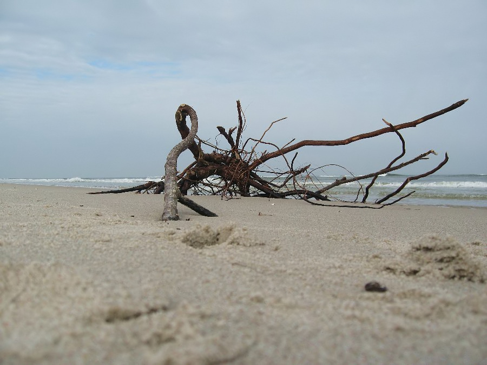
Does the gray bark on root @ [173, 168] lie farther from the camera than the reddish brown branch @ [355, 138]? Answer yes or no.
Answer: No.
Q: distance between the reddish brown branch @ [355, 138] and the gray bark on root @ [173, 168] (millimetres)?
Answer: 1349 millimetres.
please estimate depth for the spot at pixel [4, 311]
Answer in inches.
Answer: 55.3 inches.
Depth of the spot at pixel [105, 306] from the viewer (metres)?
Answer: 1.420 metres.
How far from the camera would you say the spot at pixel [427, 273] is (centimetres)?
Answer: 173.2 centimetres.
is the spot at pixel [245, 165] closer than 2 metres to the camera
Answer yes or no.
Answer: No.
